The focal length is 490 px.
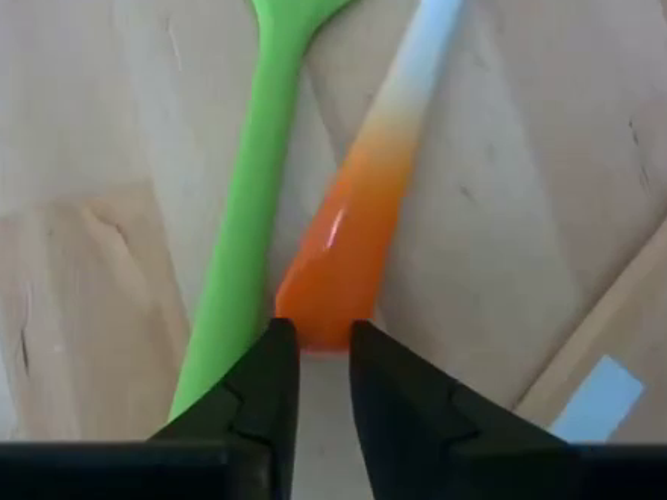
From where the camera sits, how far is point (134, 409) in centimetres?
10.0

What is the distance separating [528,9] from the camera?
0.118 metres

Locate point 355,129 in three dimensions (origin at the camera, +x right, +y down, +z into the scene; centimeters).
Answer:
(0.4, -2.6, 10.9)

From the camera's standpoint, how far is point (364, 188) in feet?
0.345

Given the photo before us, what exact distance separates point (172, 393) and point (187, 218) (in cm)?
3.7

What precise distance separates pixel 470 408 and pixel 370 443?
0.026 m

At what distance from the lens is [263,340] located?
9.3cm

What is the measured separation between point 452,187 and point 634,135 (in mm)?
45

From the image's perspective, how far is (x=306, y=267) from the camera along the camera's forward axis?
0.103 meters

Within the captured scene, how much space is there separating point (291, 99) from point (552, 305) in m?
0.074

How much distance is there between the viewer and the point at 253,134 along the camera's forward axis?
0.332ft

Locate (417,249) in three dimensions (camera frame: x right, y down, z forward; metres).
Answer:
(0.018, 0.000, 0.109)

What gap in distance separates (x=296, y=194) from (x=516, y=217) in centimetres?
5.0

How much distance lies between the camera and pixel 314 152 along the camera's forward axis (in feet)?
0.352

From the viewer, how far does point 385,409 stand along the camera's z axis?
0.262 ft

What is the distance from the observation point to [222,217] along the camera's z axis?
0.100 m

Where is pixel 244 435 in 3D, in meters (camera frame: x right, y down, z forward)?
(-0.011, 0.022, 0.058)
